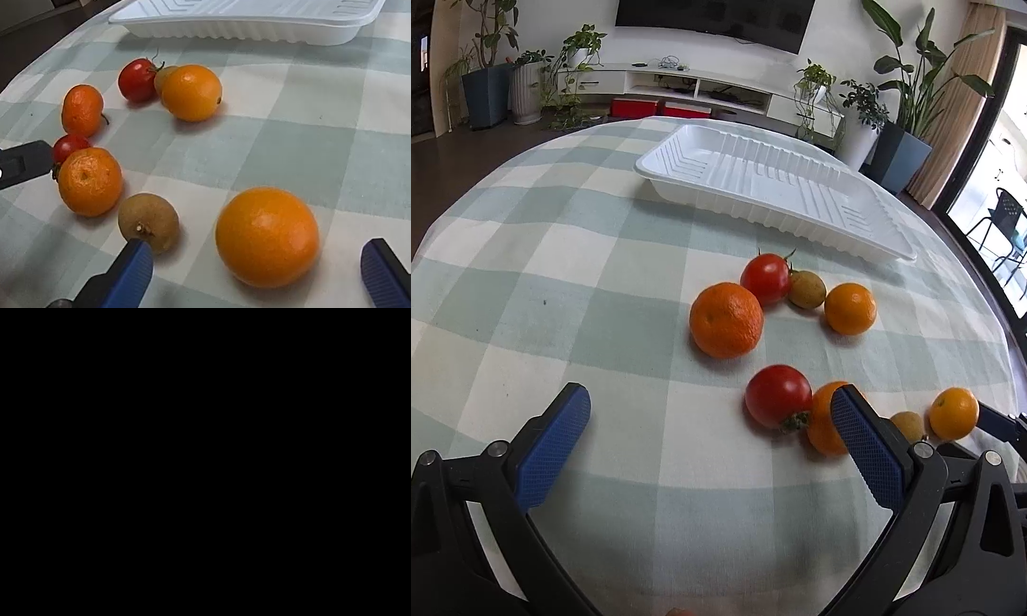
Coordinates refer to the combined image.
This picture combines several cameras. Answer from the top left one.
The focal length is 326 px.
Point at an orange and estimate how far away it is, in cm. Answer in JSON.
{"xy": [267, 237], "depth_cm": 10.5}
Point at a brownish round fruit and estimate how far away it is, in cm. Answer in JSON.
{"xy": [149, 222], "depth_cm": 13.2}
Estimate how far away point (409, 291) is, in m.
0.07
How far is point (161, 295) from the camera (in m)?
0.13
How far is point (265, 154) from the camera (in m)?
0.17
